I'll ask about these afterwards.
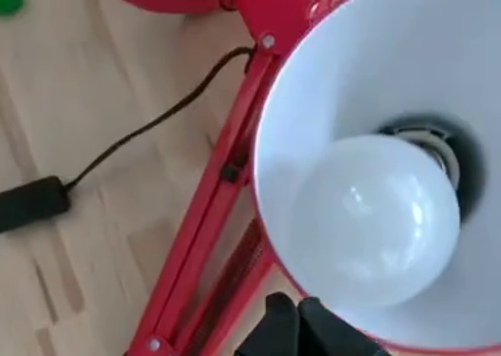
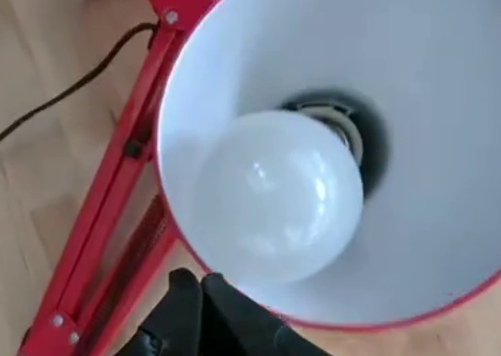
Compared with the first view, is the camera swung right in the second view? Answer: yes
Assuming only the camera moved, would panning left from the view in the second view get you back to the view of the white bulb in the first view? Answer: yes
